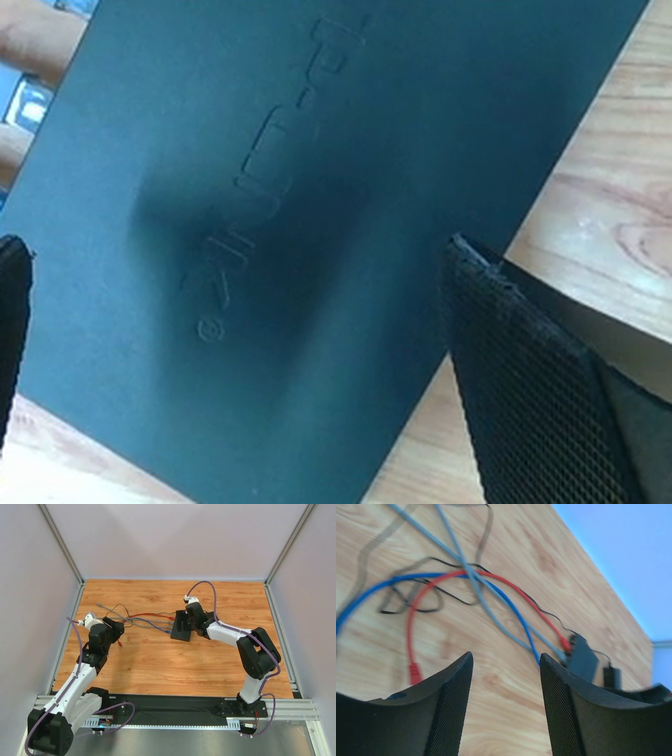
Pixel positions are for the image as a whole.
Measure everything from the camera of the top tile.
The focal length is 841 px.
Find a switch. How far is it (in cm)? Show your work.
Location: (336, 115)
Edge pixels: (91, 23), (513, 233)
Size in pixels = √((513 − 91)² + (233 − 23)²) = 471 px
Actual size ≈ 9.6 cm
Distance from the camera = focal length × actual size / size in pixels = 841 × 9.6 / 471 = 17.1 cm
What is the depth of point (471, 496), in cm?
19.3
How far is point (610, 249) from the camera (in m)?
0.184
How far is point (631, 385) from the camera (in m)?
0.083
